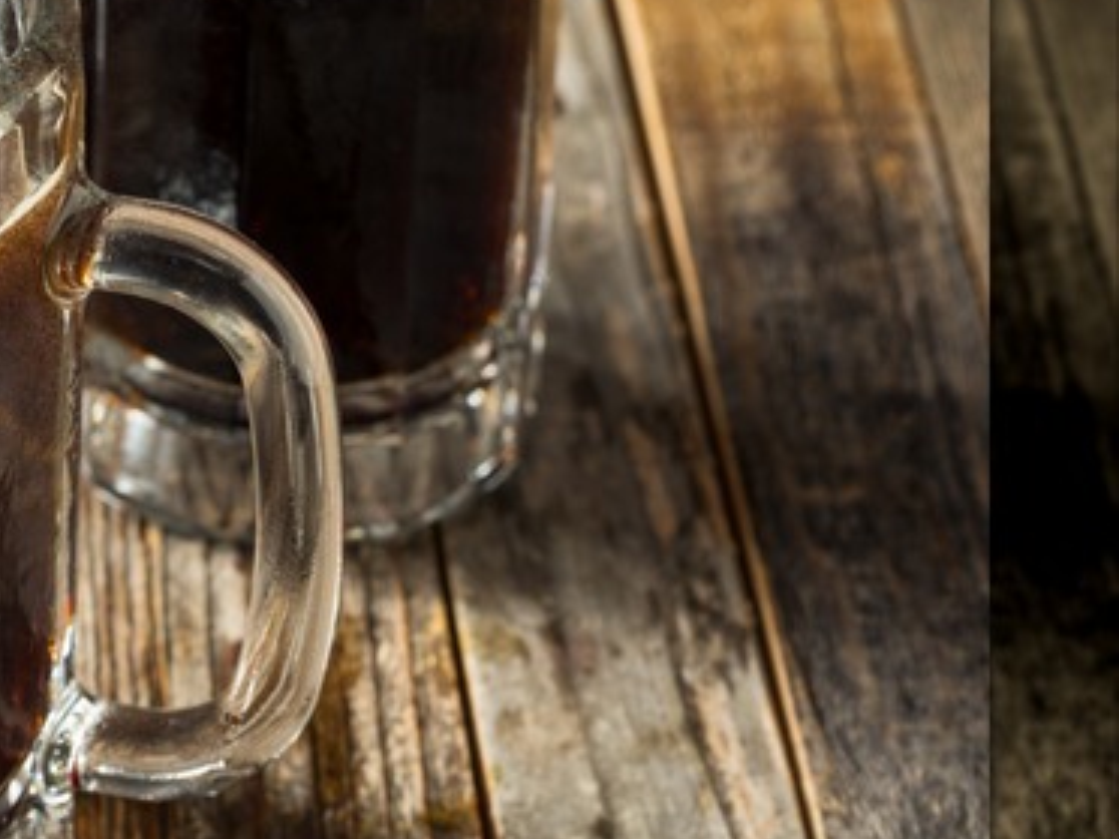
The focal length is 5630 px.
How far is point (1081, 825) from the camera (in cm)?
96.4
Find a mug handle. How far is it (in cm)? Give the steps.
Position in the image: (281, 494)
Edge pixels: (203, 218), (239, 777)
Apparent span = sqrt((239 - 203)^2 + (777 - 218)^2) = 560 px
Real span: about 8.6 cm
Distance from the camera = focal length * real span / apparent span = 5630 * 8.6 / 560 = 86.5 cm
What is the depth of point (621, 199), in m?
1.072
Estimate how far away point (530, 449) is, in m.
1.013
